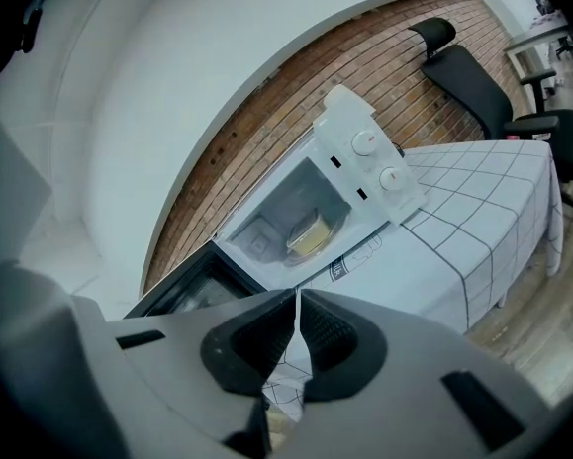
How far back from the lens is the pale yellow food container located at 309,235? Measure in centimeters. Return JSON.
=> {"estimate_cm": 34.5}
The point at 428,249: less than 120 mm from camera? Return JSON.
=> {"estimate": false}
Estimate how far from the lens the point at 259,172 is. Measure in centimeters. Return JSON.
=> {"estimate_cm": 72.0}
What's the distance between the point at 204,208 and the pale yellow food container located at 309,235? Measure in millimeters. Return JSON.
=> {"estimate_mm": 781}
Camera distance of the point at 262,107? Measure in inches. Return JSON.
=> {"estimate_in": 23.2}
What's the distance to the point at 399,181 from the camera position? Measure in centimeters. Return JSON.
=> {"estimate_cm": 19.3}
